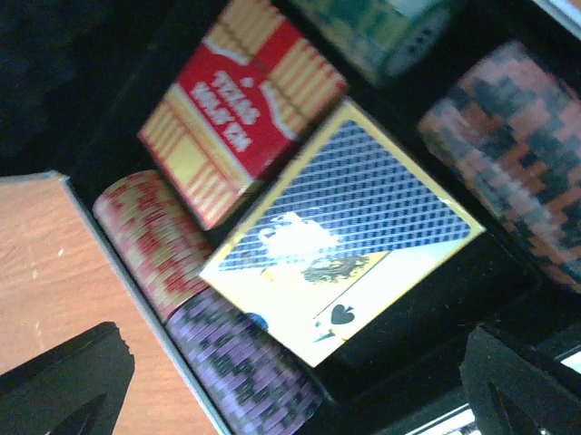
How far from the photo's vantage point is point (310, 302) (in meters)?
0.142

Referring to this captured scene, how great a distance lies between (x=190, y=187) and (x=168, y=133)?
0.029 meters

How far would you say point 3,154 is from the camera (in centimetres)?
17.5

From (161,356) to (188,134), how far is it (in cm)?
14.5

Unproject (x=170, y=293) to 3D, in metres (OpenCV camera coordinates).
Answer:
(-0.054, 0.034, 0.158)

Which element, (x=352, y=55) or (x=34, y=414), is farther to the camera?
(x=352, y=55)

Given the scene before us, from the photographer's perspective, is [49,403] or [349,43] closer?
[49,403]

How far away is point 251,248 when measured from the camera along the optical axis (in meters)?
0.140

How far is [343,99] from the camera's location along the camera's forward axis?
140 mm

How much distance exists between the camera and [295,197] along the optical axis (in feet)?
0.423

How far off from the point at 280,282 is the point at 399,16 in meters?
0.101

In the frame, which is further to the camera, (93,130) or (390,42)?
(93,130)

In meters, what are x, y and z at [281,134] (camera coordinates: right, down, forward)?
(-0.004, -0.034, 0.147)

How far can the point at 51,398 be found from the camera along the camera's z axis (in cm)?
6.5

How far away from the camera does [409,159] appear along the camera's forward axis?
0.382ft

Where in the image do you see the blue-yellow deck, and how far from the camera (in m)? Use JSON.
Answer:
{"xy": [349, 227], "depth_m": 0.128}

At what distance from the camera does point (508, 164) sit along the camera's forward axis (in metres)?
0.100

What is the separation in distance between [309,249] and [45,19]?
0.464 ft
